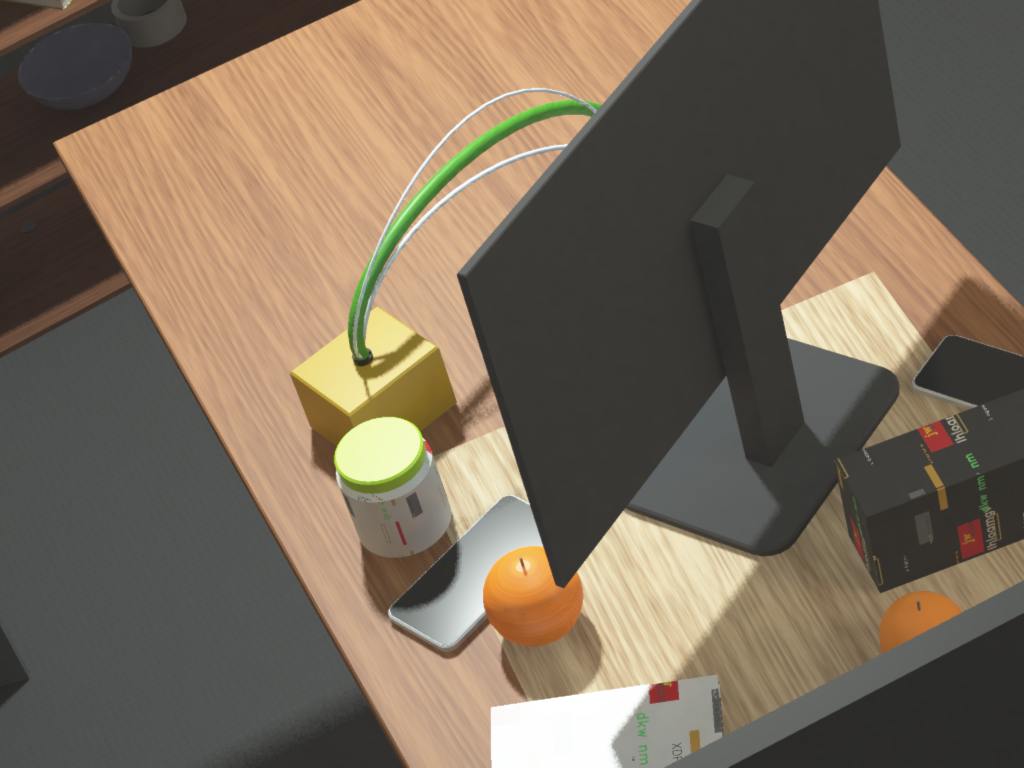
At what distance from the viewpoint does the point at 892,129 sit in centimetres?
234.6

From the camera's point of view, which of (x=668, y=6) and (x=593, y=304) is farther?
(x=668, y=6)

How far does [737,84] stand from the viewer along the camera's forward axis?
2106 mm

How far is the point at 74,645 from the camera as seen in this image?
3393 millimetres

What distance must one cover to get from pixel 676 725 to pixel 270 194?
81.1 centimetres

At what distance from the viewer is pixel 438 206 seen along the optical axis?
7.785 feet

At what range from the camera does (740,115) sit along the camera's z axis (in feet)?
6.965

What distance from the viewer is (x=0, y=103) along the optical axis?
382.5 centimetres

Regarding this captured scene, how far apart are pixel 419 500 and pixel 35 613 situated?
1303 millimetres

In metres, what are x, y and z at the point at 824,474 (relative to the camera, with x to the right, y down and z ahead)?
(0.255, 0.074, 2.256)

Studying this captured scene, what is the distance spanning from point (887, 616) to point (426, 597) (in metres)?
0.395

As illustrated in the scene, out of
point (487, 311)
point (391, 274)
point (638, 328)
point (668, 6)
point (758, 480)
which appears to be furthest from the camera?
point (668, 6)

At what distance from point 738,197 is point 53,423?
1773 millimetres

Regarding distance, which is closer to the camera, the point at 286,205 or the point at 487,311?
the point at 487,311

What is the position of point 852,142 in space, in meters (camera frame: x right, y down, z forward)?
(0.282, -0.200, 2.291)

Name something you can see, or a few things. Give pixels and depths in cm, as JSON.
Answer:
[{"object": "phone", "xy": [463, 576], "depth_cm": 226.6}]

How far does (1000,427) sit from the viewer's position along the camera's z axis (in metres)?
2.139

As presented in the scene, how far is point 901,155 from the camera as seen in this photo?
3.690m
